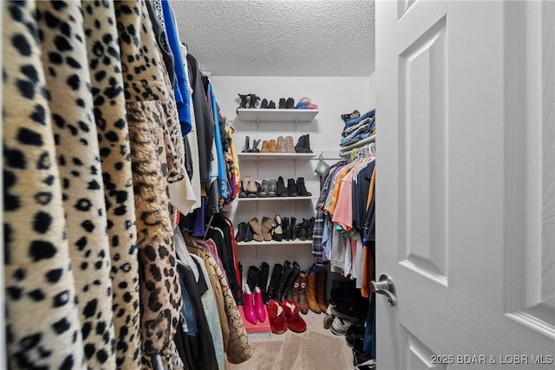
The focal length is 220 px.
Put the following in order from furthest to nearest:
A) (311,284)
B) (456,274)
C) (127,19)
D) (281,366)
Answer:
(311,284) > (281,366) > (456,274) > (127,19)

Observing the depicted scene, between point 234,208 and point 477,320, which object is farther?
point 234,208

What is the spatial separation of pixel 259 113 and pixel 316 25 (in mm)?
802

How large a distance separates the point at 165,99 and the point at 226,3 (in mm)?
1369

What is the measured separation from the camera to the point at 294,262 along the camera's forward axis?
213 centimetres

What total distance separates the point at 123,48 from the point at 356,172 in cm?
125

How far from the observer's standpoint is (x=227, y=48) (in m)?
1.70

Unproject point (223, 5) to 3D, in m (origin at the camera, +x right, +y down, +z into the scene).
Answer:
(-0.32, -1.07, 1.31)

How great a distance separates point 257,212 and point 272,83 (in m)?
1.27

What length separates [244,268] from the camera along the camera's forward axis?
2160mm

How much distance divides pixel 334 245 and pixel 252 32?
1.58 meters

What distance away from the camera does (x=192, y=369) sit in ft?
2.40

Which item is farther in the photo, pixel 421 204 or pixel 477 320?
pixel 421 204

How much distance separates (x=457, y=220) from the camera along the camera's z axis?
0.43m

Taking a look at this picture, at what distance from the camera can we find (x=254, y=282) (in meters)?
2.04

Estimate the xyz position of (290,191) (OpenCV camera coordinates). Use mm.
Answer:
(124, 56, 2020)

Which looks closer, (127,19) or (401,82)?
(127,19)

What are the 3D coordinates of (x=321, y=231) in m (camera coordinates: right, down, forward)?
(0.33, 0.36, 1.67)

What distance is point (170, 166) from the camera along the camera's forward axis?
1.59 ft

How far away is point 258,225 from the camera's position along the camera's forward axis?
6.81 feet

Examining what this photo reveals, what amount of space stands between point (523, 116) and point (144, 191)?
59 centimetres

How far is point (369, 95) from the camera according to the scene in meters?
2.14

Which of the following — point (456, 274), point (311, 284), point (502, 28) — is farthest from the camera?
point (311, 284)
